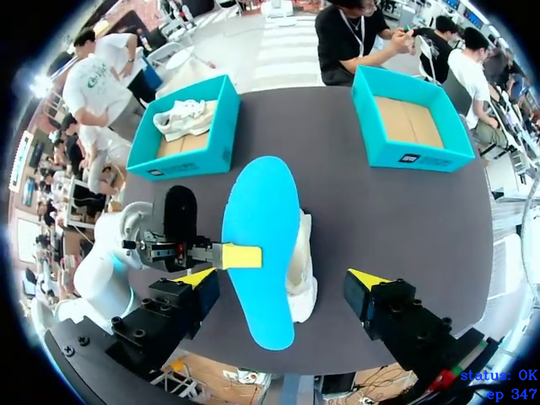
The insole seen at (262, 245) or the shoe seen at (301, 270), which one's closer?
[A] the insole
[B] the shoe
[A]
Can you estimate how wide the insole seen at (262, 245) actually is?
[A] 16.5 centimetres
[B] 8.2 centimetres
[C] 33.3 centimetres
[B]
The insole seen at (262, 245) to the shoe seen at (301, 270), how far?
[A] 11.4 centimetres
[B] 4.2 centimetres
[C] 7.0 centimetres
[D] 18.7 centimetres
[D]
